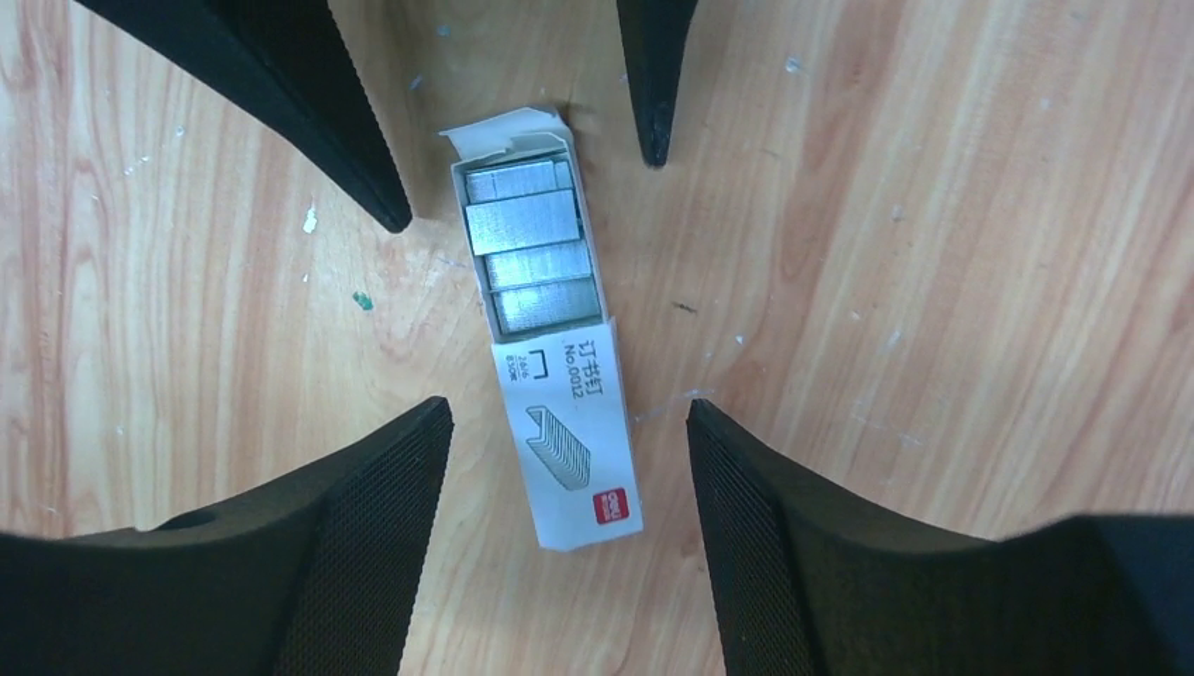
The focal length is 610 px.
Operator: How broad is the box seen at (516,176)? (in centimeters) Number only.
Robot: 2.9
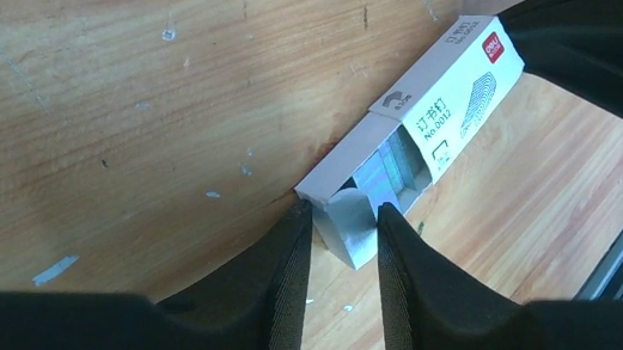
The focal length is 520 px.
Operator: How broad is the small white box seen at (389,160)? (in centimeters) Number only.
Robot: 3.1
